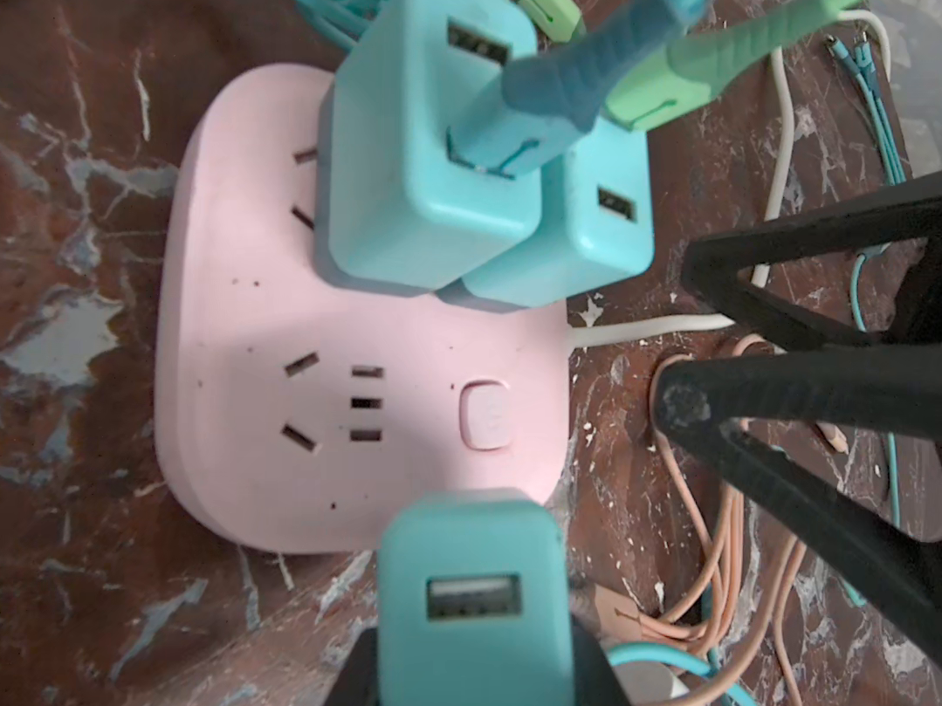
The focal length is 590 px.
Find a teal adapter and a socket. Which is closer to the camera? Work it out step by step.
Teal adapter: pixel (473, 592), depth ≈ 7.8 cm
Socket: pixel (316, 381), depth ≈ 11.8 cm
Compare the depths: 7.8 < 11.8
Answer: teal adapter
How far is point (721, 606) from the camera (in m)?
0.215
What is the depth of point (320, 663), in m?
0.140
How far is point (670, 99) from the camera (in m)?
0.105
